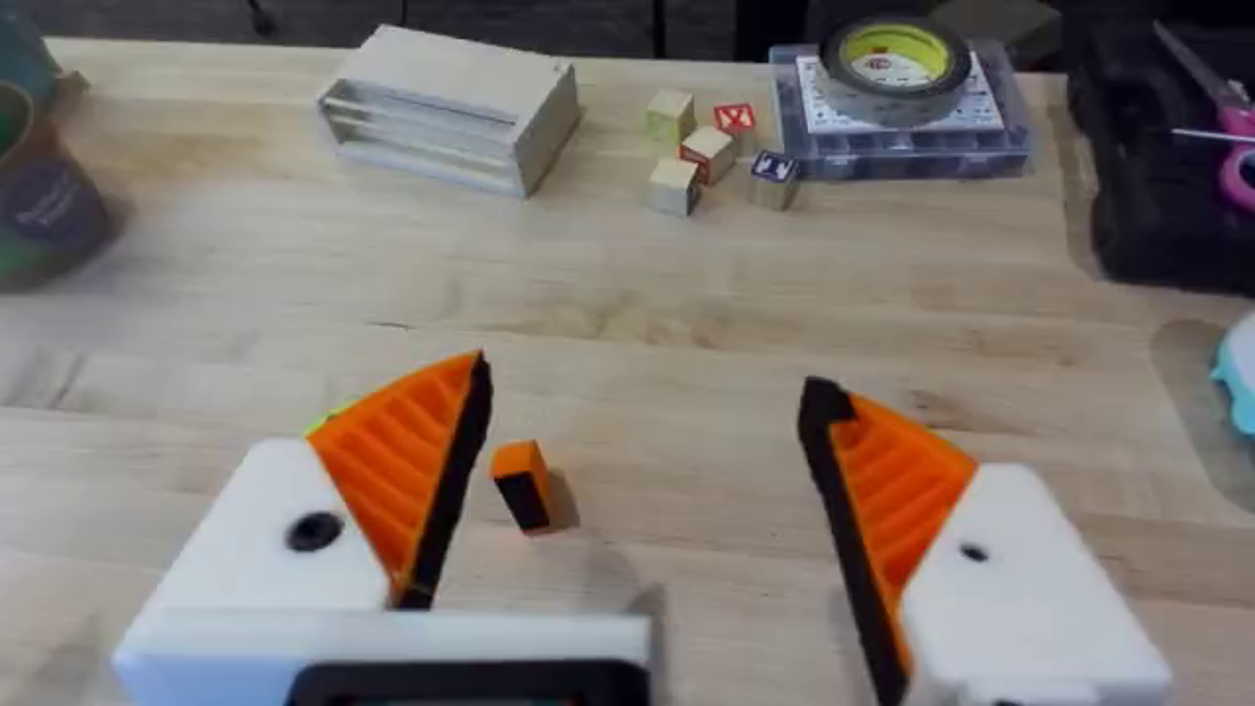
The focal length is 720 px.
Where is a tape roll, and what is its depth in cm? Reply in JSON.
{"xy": [895, 59], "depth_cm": 58.3}
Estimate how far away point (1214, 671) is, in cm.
36.1
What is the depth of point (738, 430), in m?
0.45
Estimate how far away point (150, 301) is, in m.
0.53
